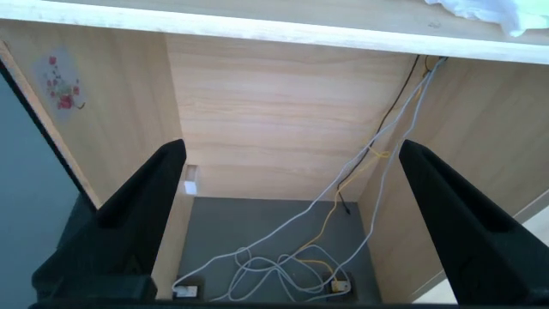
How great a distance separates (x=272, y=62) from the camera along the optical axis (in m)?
0.79

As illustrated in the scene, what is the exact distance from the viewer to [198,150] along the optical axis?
1032mm

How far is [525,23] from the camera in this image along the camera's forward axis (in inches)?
10.69

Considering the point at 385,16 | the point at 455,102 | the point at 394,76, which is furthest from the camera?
the point at 394,76

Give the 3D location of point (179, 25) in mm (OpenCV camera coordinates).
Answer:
(-89, -131, 263)

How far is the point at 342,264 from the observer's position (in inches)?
43.22

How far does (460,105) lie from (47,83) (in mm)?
821

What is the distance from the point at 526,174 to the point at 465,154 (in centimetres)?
14.9

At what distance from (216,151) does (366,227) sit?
0.69 m

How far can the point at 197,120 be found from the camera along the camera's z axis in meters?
0.93

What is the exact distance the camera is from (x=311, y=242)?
1.14 meters

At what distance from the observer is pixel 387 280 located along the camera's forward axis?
1015 mm

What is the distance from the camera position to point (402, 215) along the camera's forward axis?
0.92 meters

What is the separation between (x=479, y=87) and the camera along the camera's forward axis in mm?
639

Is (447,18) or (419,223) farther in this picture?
(419,223)

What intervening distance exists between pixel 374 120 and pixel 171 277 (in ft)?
2.87

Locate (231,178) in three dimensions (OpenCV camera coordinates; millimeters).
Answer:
(-176, 56, 1152)

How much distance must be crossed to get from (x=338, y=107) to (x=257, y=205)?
0.55 metres

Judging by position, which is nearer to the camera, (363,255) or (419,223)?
(419,223)

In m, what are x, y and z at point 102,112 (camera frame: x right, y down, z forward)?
(-0.294, -0.089, 0.480)

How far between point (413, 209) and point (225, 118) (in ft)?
2.16

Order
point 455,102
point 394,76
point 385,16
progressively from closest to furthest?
point 385,16, point 455,102, point 394,76

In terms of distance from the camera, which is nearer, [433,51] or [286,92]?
[433,51]
